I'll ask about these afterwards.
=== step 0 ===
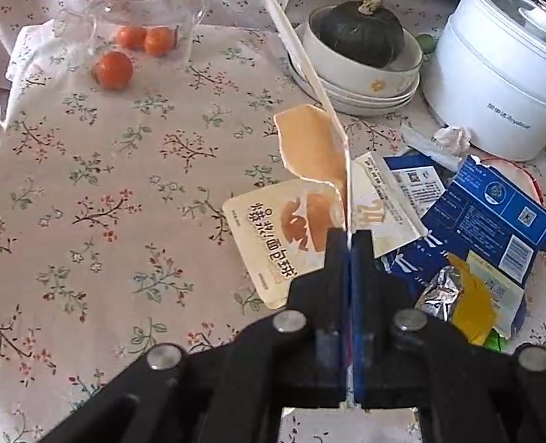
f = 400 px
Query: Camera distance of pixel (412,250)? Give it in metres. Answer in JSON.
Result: {"estimate_m": 0.319}
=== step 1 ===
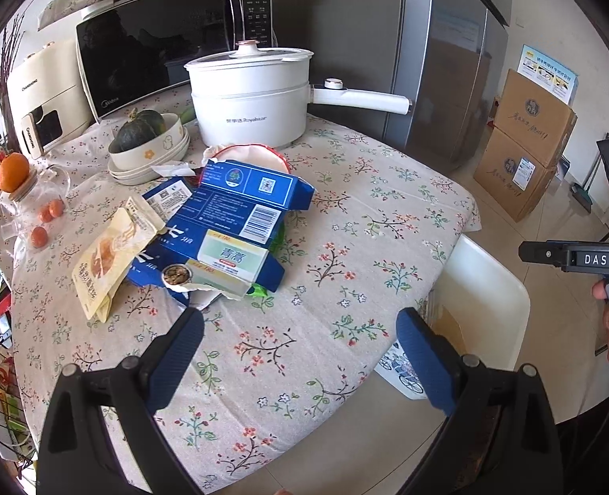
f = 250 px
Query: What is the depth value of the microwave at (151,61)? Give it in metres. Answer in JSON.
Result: {"estimate_m": 0.322}
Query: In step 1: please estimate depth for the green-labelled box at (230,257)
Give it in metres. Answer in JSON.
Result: {"estimate_m": 0.232}
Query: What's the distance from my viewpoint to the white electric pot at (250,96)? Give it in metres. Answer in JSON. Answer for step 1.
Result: {"estimate_m": 0.318}
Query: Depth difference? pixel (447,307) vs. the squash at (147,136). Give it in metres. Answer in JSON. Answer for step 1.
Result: {"estimate_m": 0.134}
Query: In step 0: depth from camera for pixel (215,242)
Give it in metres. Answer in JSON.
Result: {"estimate_m": 0.334}
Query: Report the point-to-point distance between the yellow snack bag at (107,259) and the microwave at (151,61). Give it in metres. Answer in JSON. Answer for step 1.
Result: {"estimate_m": 0.431}
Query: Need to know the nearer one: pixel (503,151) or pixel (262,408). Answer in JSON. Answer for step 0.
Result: {"estimate": "pixel (262,408)"}
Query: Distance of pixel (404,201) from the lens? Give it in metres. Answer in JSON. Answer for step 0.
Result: {"estimate_m": 0.337}
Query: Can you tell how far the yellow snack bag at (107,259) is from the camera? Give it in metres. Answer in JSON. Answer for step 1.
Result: {"estimate_m": 0.215}
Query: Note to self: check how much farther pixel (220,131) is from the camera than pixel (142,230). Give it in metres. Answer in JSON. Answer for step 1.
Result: {"estimate_m": 0.135}
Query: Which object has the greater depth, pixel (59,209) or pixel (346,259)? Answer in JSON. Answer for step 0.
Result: {"estimate": "pixel (59,209)"}
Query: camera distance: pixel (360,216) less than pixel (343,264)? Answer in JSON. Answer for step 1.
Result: {"estimate": false}
